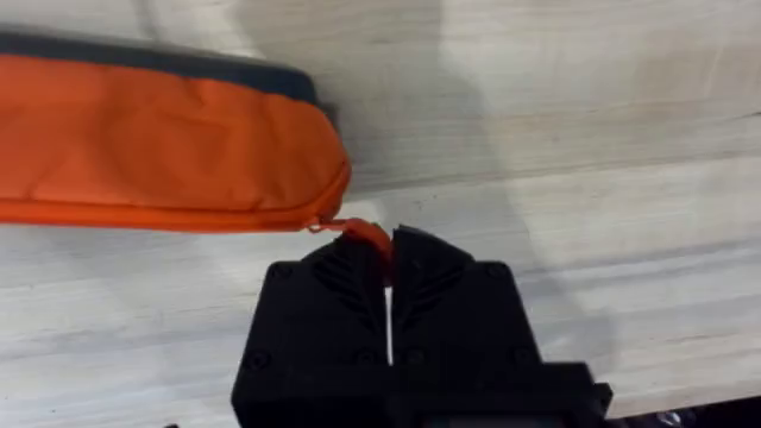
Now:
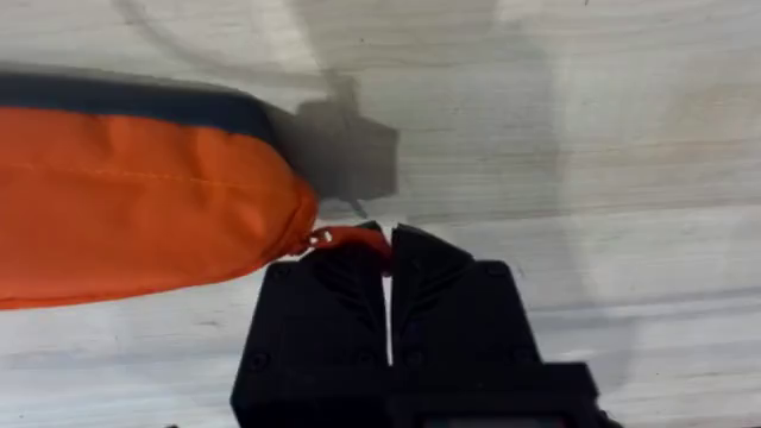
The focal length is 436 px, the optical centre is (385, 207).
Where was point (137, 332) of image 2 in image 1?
[179, 306]
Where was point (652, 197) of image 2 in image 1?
[630, 155]
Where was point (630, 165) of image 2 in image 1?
[610, 125]
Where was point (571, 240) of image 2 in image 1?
[566, 198]
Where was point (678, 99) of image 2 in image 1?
[642, 65]
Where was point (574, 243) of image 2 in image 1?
[569, 200]
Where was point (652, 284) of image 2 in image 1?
[637, 242]
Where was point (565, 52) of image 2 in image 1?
[552, 26]
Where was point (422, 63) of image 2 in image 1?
[441, 36]
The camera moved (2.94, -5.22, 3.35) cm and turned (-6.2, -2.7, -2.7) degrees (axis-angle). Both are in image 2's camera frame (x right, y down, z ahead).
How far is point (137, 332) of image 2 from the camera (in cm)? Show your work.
In image 1: (179, 306)
Lens distortion: small
Without the rotation = (179, 306) rotated by (6.2, 2.7, 2.7) degrees = (204, 247)
Shift in y = 247 - 332 = -85 px
Pixels from centre = 247 - 207 = 40 px
Depth = (focal length * move down - pixels from centre * move ahead) / shift = (436 * (-5.22) - 40 * 3.35) / (-85) = (-2275.92 - 134) / (-85) = -2409.92 / (-85) = 28.4 cm
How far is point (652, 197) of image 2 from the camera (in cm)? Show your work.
In image 1: (630, 155)
Lens distortion: small
Without the rotation = (630, 155) rotated by (6.2, 2.7, 2.7) degrees = (666, 117)
Shift in y = 117 - 197 = -80 px
Pixels from centre = 117 - 207 = -90 px
Depth = (focal length * move down - pixels from centre * move ahead) / shift = (436 * (-5.22) - (-90) * 3.35) / (-80) = (-2275.92 - (-301.5)) / (-80) = -1974.42 / (-80) = 24.7 cm
